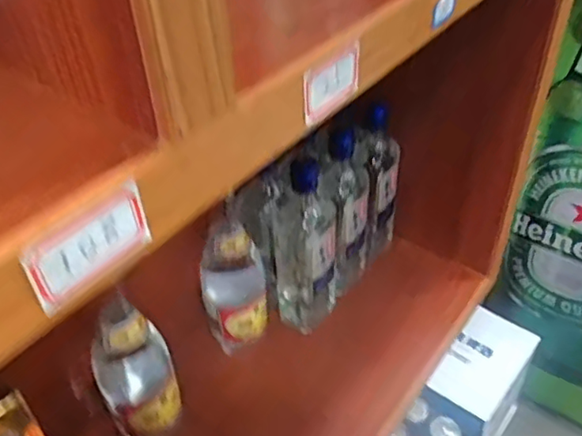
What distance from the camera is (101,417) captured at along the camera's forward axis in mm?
640

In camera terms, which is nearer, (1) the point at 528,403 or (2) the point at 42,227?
(2) the point at 42,227

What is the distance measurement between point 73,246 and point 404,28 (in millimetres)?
270

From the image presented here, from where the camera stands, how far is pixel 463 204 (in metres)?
0.881

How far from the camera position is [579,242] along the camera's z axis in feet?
4.416

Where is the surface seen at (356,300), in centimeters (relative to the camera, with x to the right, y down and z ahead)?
(9.0, 11.3, 81.1)

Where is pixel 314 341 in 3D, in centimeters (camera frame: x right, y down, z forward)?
(3.1, 16.6, 79.8)

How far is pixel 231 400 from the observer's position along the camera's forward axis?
727mm

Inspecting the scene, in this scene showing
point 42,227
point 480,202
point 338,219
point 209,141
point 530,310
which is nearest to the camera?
point 42,227

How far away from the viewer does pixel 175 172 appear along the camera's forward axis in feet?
0.697

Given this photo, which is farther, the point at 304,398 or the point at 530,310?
the point at 530,310

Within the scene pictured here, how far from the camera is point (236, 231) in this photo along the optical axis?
2.124ft

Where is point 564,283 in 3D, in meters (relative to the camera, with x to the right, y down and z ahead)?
(0.674, 0.161, 1.436)

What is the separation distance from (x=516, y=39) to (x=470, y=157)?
0.721ft

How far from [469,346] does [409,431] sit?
0.214 m

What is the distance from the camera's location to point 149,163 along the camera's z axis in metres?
0.203

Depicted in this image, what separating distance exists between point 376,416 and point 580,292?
861 mm

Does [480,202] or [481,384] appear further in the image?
[481,384]

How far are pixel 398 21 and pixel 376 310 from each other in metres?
0.508

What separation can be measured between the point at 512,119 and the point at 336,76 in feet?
1.784

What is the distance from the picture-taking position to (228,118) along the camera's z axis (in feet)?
0.729

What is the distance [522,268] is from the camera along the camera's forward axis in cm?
149.8

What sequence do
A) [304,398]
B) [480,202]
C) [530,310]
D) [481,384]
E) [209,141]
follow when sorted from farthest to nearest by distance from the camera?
[530,310]
[481,384]
[480,202]
[304,398]
[209,141]
